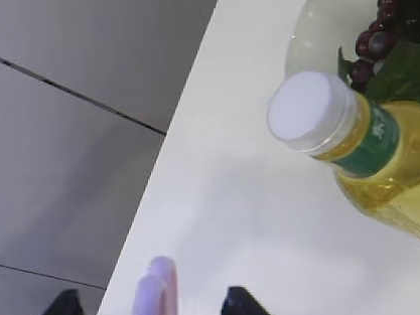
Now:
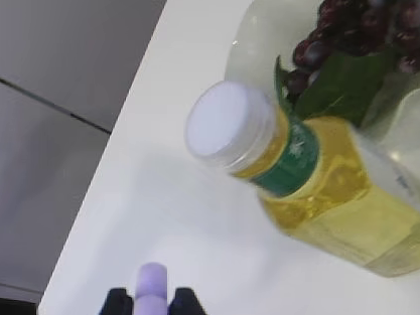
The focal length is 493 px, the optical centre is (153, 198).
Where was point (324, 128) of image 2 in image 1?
[402, 111]
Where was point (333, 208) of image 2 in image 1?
[415, 188]
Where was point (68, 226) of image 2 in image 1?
[123, 227]
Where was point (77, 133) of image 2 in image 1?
[129, 136]
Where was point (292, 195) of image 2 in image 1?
[374, 176]
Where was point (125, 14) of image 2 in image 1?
[173, 18]
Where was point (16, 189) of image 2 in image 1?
[73, 192]
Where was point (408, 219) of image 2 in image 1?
out of view
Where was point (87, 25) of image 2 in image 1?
[136, 31]
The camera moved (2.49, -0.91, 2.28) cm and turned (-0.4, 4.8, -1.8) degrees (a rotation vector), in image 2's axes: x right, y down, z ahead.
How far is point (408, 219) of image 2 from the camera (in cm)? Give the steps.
In image 1: out of view, so can't triangulate
Depth by eye ≈ 29.2 cm
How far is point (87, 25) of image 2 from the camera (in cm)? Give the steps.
In image 1: (136, 31)
Lens distortion: small
Without the rotation = (136, 31) rotated by (0.4, -4.8, 1.8) degrees = (100, 25)
Shift in x = 100 - 87 = 13 px
Pixels from centre = 100 - 153 = -53 px
Depth = (focal length × move right - pixels from centre × move ahead) / shift = (493 × 2.49 - (-53) × 2.28) / 13 = (1227.57 - (-120.84)) / 13 = 1348.41 / 13 = 103.7 cm
